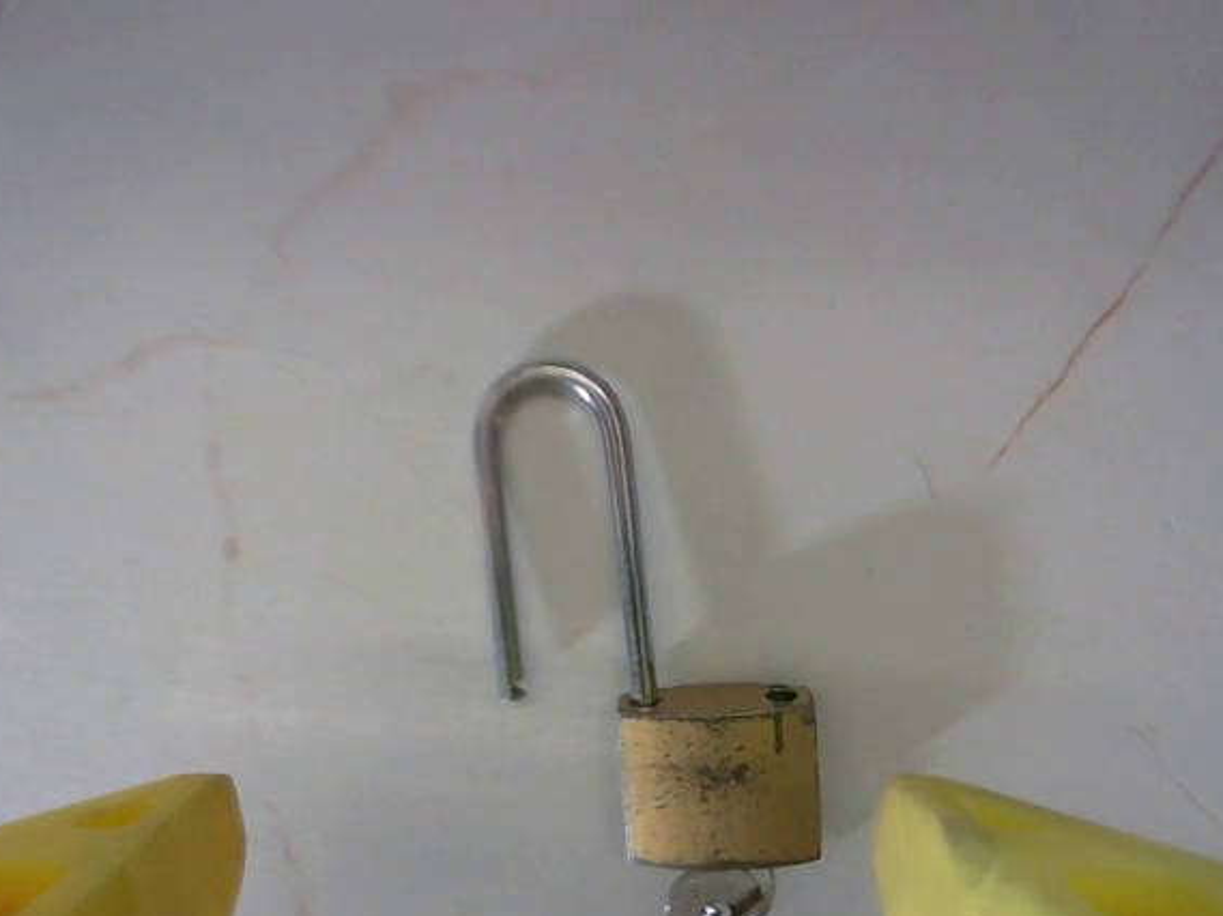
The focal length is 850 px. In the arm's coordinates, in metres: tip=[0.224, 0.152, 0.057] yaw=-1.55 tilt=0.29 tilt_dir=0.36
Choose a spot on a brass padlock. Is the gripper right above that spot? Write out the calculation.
Brass padlock: at (716, 757)
Where the gripper would land: (586, 667)
Gap right in the picture ≈ 0.021 m
Gap up in the picture ≈ -0.009 m
Picture right, in the arm's axes = (cos(yaw), sin(yaw)) = (cos(-1.55), sin(-1.55)) = (0.021, -1.000)
Picture up, in the arm's axes = (-sin(yaw), cos(yaw)) = (1.000, 0.021)
Move = gap right · picture right + gap up · picture up = 0.021 · (0.021, -1.000) + (-0.009) · (1.000, 0.021) = (-0.009, -0.021) m
Goal = tip + move = (0.224, 0.152) + (-0.009, -0.021) = (0.215, 0.131) m
Length of the move = √((-0.009)² + (-0.021)²) = 0.023 m
Lined up (within 0.02 m)? 0.023 ≥ 0.02, so no
